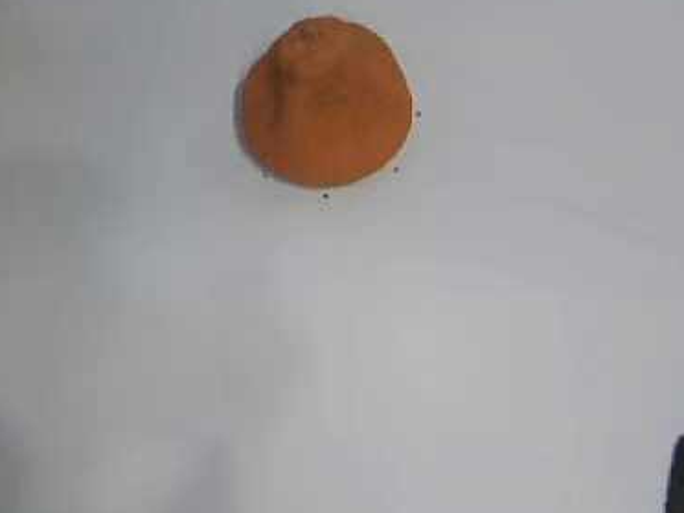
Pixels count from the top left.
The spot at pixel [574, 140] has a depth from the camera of 453 mm.
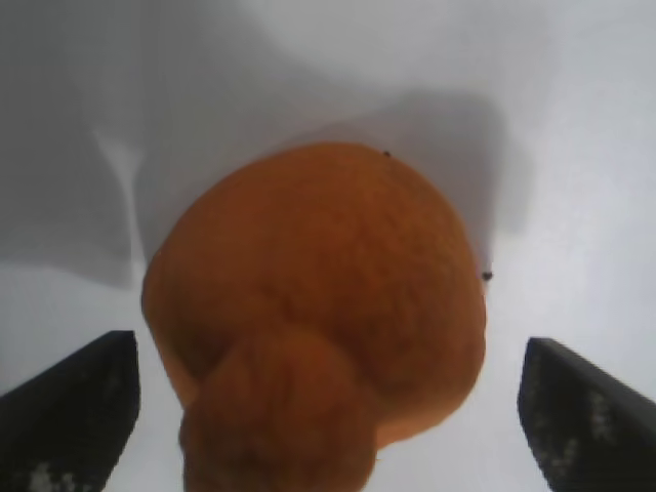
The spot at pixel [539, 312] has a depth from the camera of 162 mm.
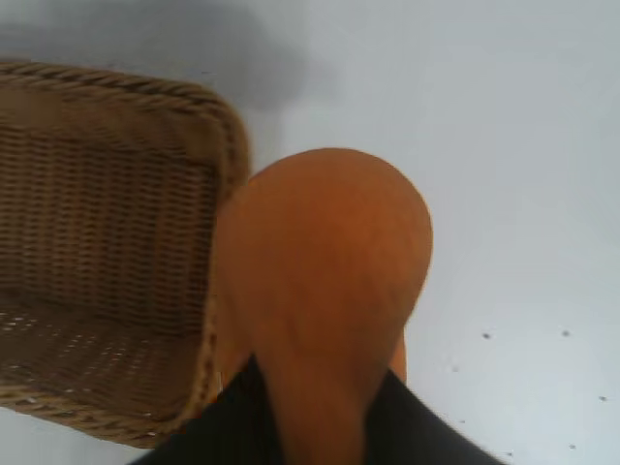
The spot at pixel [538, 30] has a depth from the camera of 315 mm.
